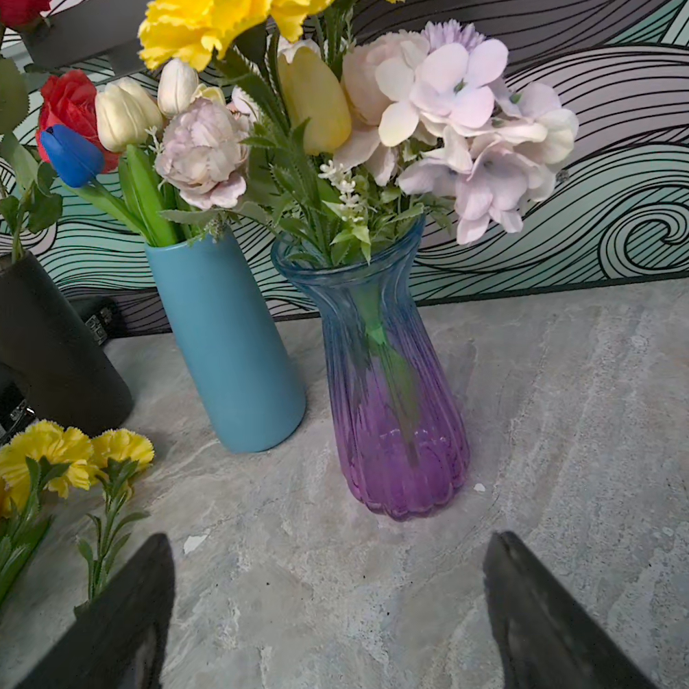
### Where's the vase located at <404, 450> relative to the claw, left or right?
Right

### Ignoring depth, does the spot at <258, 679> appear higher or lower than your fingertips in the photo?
Lower

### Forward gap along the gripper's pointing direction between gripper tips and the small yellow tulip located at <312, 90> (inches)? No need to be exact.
6 in

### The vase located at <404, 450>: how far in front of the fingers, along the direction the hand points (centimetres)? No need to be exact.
19 cm

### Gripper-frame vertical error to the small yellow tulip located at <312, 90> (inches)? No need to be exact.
3 in up

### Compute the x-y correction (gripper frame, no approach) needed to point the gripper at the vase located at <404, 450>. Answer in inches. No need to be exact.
2 in right; 6 in down

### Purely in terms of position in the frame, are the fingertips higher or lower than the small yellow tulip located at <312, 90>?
Lower

